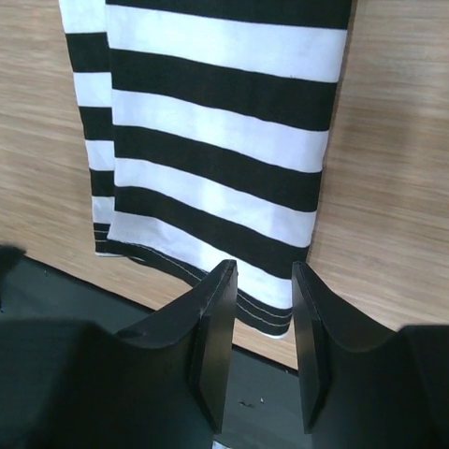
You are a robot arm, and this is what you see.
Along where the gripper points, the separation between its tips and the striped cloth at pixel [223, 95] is 2.8 inches.
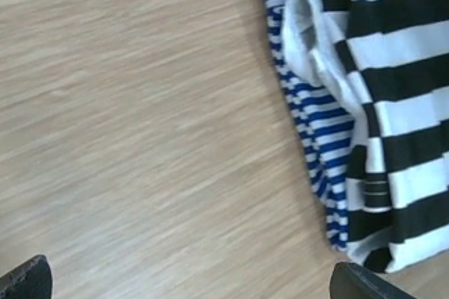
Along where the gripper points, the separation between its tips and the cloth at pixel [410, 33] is 7.3 inches.
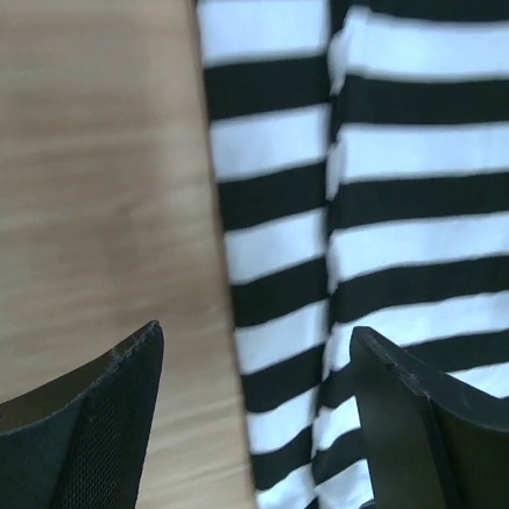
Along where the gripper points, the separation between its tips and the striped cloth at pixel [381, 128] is 3.0 inches.
